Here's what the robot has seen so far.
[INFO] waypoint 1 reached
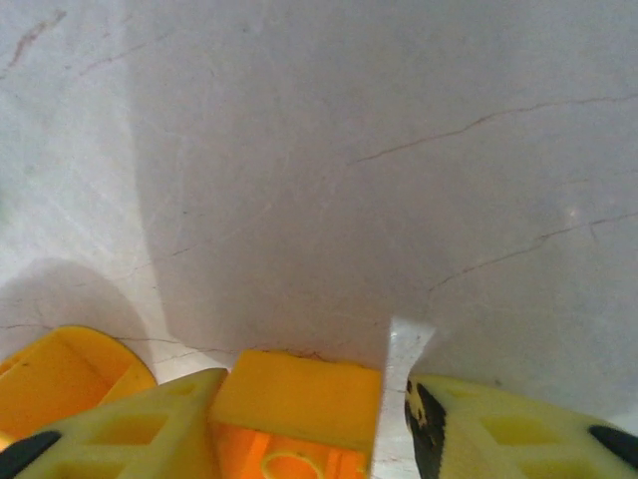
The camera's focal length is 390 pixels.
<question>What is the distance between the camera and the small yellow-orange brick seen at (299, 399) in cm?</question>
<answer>7.9 cm</answer>
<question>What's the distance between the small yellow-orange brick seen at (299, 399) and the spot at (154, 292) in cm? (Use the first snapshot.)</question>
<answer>4.2 cm</answer>
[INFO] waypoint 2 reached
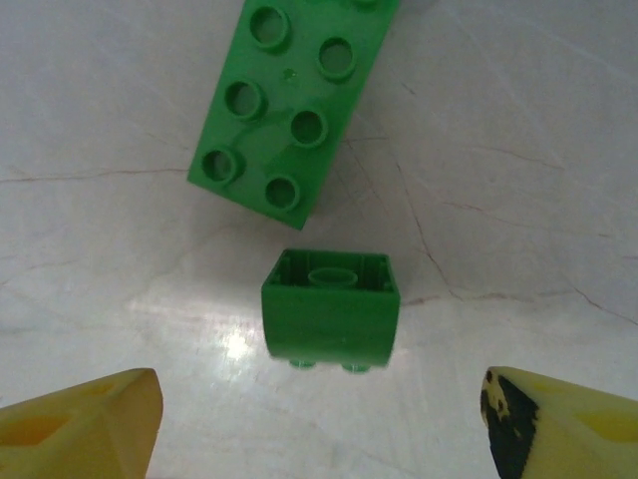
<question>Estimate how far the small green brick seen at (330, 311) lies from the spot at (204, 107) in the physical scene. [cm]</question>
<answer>6.7 cm</answer>
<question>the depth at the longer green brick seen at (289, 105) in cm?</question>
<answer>9.0 cm</answer>
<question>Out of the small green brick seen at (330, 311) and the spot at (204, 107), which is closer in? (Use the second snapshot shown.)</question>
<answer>the small green brick seen at (330, 311)</answer>
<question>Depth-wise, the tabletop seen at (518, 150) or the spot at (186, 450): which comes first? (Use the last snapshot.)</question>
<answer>the tabletop seen at (518, 150)</answer>
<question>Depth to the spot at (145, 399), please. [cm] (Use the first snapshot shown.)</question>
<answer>7.4 cm</answer>
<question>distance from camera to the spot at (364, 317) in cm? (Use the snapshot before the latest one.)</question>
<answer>8.2 cm</answer>
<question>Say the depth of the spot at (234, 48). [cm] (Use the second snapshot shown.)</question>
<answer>8.8 cm</answer>
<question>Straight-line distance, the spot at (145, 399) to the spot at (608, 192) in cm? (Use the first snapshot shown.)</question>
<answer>8.8 cm</answer>
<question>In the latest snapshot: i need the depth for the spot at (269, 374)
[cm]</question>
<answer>13.0 cm</answer>
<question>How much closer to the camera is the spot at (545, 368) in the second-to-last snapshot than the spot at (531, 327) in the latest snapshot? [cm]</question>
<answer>3.9 cm</answer>
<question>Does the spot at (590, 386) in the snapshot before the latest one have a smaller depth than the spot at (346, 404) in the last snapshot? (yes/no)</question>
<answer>yes</answer>
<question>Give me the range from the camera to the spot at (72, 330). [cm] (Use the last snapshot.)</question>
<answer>13.2 cm</answer>
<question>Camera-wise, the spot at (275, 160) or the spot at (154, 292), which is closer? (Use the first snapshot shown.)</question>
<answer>the spot at (275, 160)</answer>
